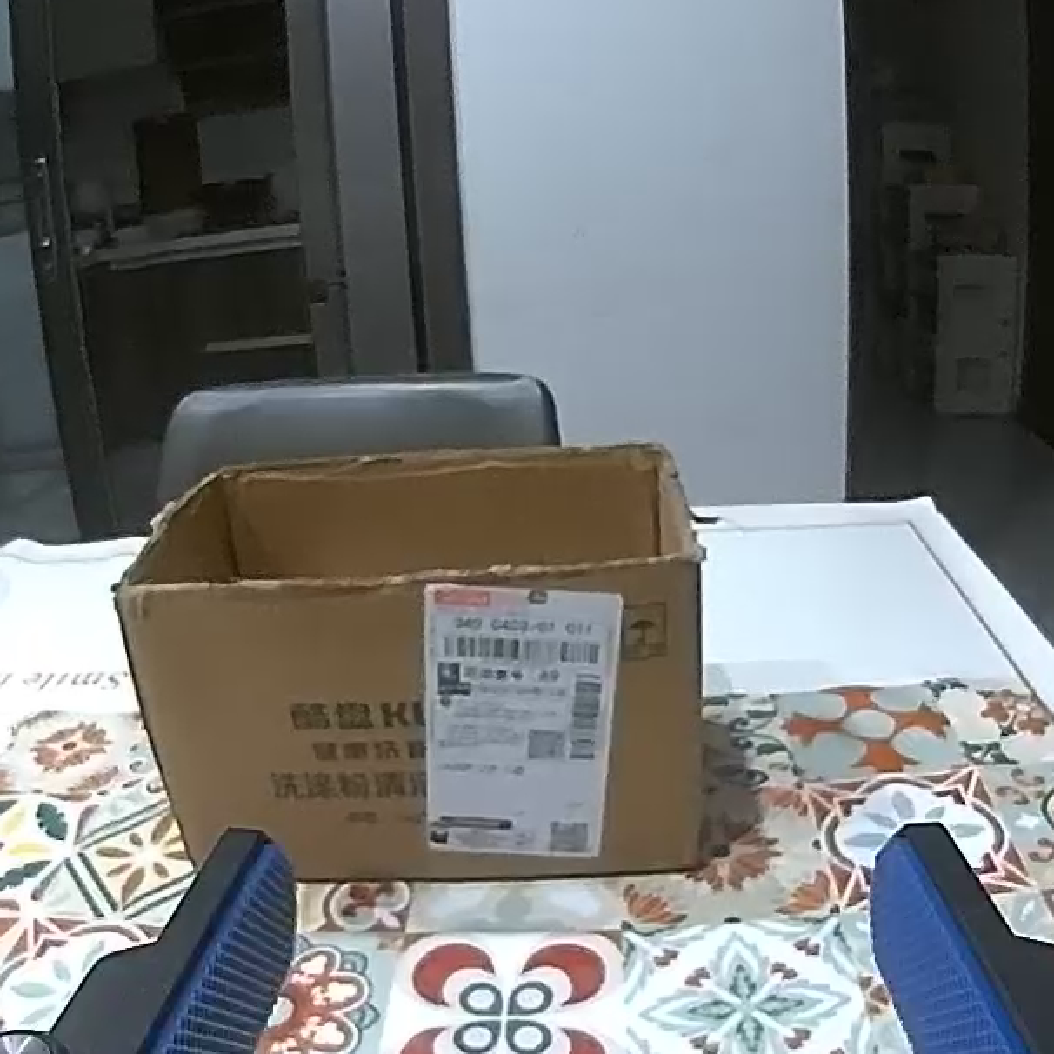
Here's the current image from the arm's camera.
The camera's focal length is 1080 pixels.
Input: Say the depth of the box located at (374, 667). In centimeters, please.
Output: ~41.0 cm
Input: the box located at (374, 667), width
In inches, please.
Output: ~9.0 in
